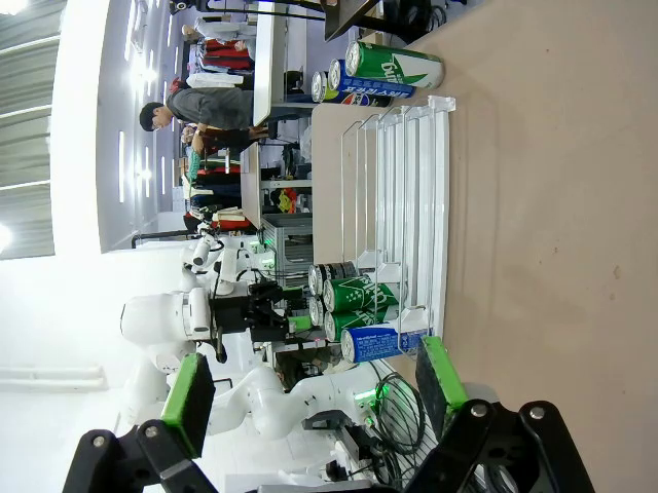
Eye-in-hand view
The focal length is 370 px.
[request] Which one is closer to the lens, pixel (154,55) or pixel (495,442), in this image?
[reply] It looks like pixel (495,442) is nearer.
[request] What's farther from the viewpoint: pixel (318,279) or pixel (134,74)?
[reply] That would be pixel (134,74).
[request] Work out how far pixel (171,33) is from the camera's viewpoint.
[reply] About 16.6 ft from the camera.
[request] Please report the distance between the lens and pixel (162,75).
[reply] Pixel (162,75) sits about 16.7 ft away.
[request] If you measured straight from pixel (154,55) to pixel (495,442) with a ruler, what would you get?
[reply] Around 19.9 ft.
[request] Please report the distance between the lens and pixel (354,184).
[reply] It's roughly 2.7 ft from the lens.
